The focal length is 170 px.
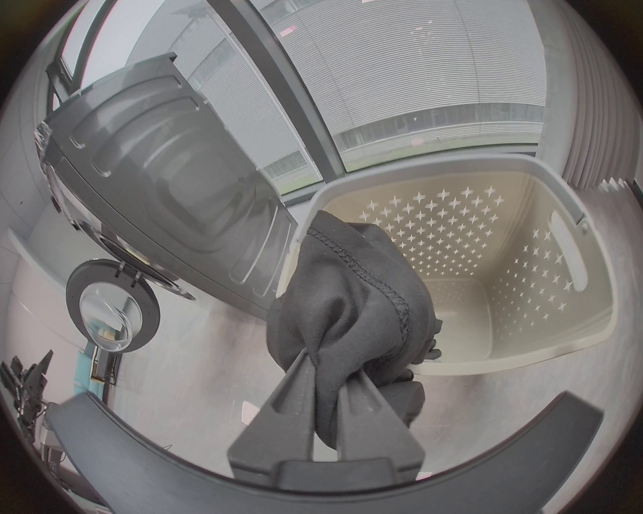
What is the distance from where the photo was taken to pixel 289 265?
218 millimetres

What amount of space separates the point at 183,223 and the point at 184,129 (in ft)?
0.746

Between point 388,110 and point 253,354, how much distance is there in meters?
1.114

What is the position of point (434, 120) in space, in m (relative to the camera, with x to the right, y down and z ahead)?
(0.486, -0.586, 0.548)

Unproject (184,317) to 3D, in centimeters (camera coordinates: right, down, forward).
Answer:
(-91.2, 40.8, 92.9)

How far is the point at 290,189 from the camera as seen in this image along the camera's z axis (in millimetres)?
1021

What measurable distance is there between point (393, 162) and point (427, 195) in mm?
652

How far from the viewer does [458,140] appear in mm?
581

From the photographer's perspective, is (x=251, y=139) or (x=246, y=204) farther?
(x=251, y=139)

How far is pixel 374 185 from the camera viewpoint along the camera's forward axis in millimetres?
254

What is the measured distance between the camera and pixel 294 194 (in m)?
1.009

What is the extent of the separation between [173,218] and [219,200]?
121 millimetres

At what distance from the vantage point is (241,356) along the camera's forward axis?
22.97 inches

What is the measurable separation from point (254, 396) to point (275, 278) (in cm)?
42.3

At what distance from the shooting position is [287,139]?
725mm

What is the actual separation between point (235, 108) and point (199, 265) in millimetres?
775

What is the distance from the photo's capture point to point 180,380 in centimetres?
64.8

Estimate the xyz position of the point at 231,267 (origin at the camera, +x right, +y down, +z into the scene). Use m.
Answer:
(-0.219, 0.026, 0.390)

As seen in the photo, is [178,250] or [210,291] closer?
[178,250]

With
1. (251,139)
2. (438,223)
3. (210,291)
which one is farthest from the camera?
(251,139)

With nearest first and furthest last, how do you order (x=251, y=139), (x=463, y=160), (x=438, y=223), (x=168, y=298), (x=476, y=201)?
(x=463, y=160) < (x=476, y=201) < (x=438, y=223) < (x=251, y=139) < (x=168, y=298)

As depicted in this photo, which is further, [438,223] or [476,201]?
[438,223]

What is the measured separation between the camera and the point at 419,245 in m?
0.342
